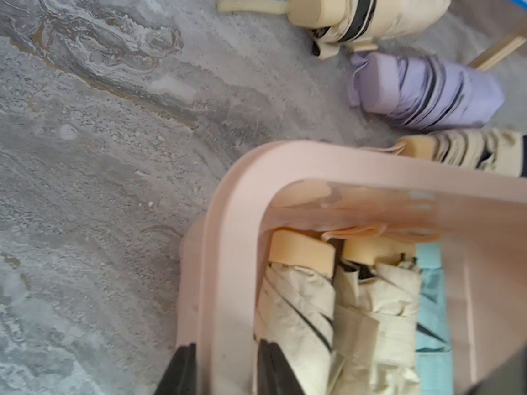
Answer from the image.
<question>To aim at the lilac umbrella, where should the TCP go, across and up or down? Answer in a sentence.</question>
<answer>It needs 7.2 inches to the right and 1.1 inches up.</answer>
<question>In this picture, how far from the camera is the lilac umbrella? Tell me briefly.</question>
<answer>Roughly 11.0 inches from the viewpoint.</answer>
